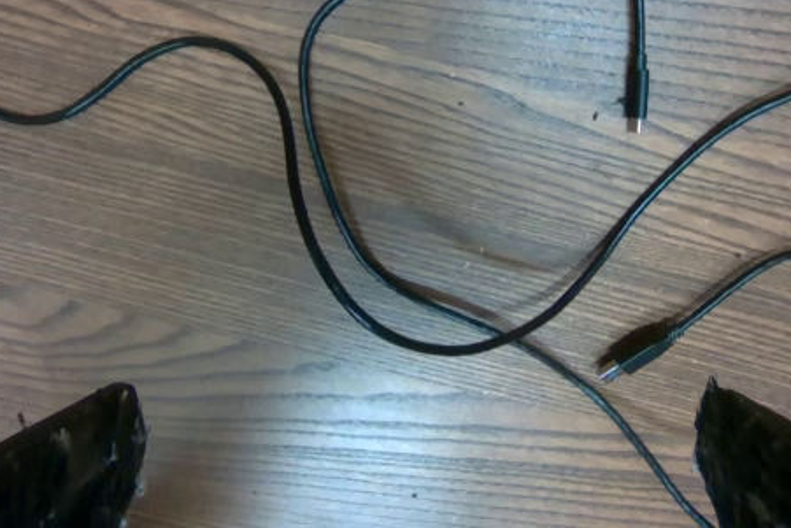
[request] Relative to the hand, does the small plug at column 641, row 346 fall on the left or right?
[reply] right
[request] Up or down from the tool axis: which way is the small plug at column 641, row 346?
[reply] down
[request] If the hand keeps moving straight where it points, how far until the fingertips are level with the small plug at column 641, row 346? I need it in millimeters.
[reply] 163
